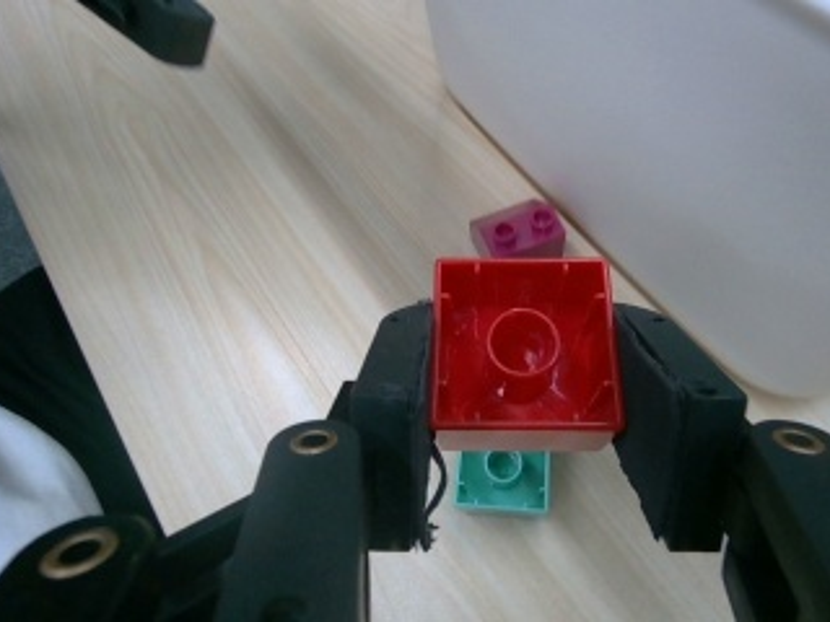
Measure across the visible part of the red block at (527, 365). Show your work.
Real span ≈ 3.2 cm
Edge pixels: (527, 260), (527, 449)
Span in the image = 449 - 260 = 189 px
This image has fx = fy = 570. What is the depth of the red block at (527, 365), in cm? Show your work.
Distance from the camera = focal length × real span / span in the image = 570 × 3.2 / 189 = 9.7 cm
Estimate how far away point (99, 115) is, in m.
0.313
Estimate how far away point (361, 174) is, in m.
0.282
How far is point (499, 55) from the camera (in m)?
0.222
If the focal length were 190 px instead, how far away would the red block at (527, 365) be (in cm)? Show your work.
Distance from the camera = focal length × real span / span in the image = 190 × 3.2 / 189 = 3.2 cm
